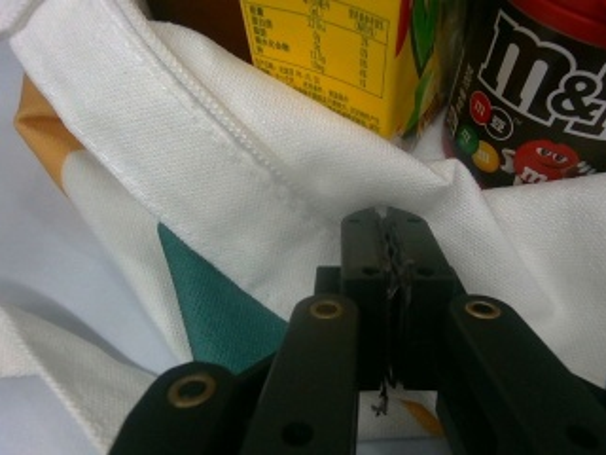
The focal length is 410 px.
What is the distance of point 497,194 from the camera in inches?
4.15

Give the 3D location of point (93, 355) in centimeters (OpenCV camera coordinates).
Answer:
(-5.2, 3.2, 10.7)

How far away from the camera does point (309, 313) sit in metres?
0.06

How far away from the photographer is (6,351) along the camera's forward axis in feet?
0.35

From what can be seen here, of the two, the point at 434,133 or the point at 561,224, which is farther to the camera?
the point at 434,133

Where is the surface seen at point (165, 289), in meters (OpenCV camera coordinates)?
(-0.037, 0.017, 0.114)

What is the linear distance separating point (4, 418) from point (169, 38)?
9.9 centimetres

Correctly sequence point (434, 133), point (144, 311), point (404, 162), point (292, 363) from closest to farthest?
point (292, 363) → point (404, 162) → point (144, 311) → point (434, 133)

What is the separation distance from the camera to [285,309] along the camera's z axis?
0.10 metres

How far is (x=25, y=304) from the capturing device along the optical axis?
12.2 cm

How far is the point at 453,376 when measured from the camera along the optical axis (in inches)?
2.49

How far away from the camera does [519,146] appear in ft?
0.35

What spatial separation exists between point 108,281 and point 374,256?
8.7cm

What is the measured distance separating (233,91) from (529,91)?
0.232 feet

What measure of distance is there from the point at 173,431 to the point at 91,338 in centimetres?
8.0

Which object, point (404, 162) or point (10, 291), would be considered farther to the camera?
point (10, 291)

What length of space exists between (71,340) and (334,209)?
7.7cm

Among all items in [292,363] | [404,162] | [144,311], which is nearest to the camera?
[292,363]

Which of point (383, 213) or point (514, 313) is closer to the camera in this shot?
point (514, 313)

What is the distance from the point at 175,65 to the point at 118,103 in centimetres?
1.6

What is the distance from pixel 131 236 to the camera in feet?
0.39

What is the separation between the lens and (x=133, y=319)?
0.385ft

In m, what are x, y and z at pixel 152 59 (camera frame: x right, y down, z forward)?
(-0.033, -0.037, 0.092)
